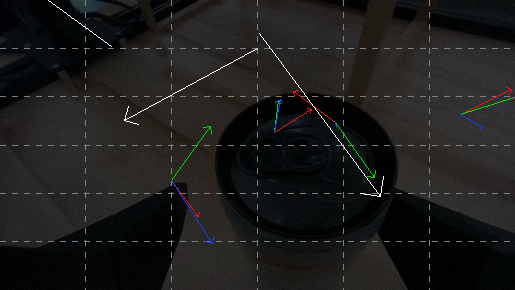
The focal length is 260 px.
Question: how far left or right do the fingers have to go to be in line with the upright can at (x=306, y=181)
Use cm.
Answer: right: 0.6

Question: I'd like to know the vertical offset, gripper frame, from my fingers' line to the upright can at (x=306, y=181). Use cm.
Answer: up: 1.5

